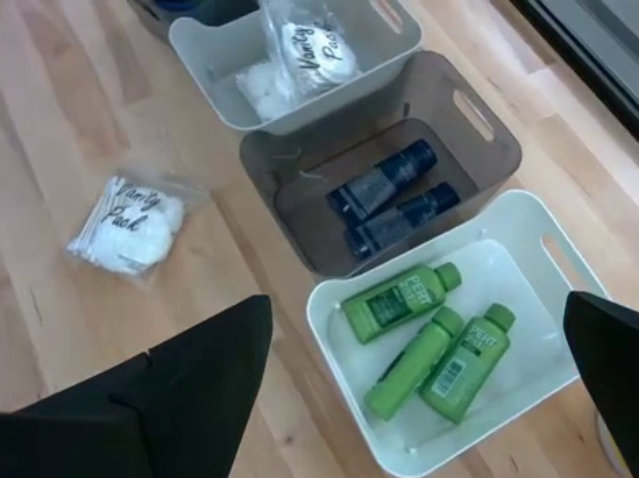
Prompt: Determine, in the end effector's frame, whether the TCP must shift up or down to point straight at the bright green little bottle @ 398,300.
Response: For pointing at the bright green little bottle @ 398,300, the required vertical shift in the gripper's frame is down.

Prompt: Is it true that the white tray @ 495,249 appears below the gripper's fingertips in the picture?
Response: No.

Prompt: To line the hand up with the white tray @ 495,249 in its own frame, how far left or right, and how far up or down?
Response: The in-plane displacement from the gripper axis to the white tray @ 495,249 amounts to 88 mm right and 92 mm down.

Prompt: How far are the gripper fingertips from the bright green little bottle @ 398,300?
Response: About 248 mm from the bright green little bottle @ 398,300.

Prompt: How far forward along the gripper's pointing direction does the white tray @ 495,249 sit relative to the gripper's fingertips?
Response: 281 mm in the pointing direction.

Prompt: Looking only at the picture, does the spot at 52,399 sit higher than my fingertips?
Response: No.

